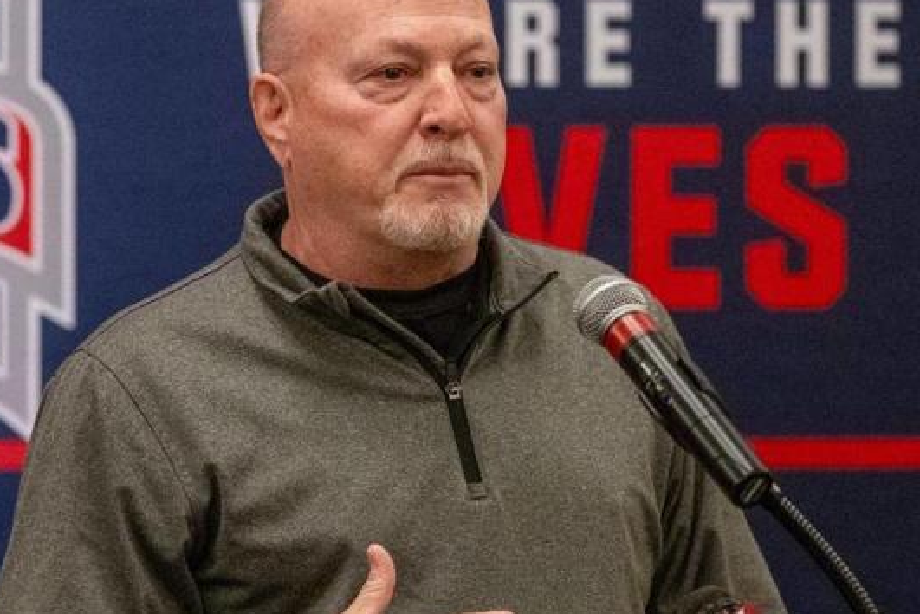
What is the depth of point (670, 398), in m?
5.713
